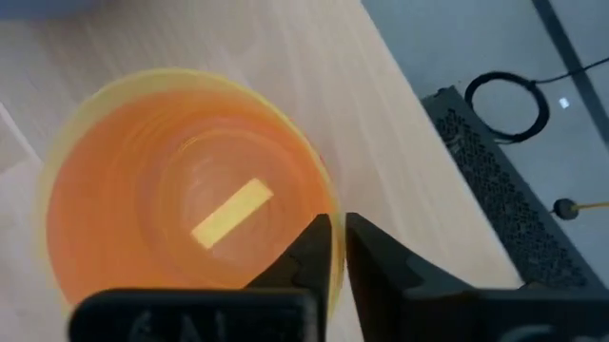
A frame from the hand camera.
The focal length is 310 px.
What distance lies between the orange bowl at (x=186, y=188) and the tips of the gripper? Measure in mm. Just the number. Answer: 93
